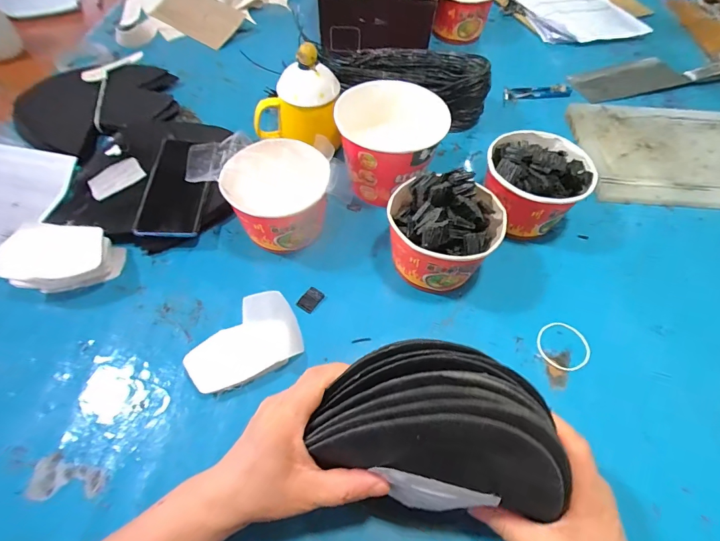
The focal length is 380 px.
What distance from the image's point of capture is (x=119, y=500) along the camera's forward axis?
12.89 inches

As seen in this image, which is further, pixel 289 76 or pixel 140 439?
pixel 289 76

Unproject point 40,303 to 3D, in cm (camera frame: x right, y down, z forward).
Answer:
(-37.0, 3.8, 43.8)

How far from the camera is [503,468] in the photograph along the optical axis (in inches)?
8.71

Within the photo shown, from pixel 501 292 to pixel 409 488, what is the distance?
25.2 cm

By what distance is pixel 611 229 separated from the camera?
19.51 inches

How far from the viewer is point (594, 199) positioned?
20.29 inches

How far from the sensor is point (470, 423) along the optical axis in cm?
20.2

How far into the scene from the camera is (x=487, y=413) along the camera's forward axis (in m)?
0.196

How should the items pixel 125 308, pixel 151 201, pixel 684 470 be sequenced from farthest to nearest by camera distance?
pixel 151 201 → pixel 125 308 → pixel 684 470

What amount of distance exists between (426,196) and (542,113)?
35.2 cm

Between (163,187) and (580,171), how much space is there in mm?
495

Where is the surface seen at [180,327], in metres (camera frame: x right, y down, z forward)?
(-0.194, 0.061, 0.409)

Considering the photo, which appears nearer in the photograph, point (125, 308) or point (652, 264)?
point (125, 308)

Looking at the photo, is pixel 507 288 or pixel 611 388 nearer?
pixel 611 388

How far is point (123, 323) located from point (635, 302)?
0.578m

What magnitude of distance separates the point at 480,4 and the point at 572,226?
0.444 meters

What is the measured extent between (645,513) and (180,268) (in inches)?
20.06

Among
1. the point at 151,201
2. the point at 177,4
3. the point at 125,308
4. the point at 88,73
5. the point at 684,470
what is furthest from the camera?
the point at 177,4

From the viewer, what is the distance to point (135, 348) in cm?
40.0

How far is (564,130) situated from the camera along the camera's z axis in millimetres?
587

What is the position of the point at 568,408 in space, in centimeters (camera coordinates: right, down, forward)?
(20.4, 13.5, 37.1)

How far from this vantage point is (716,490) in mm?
336
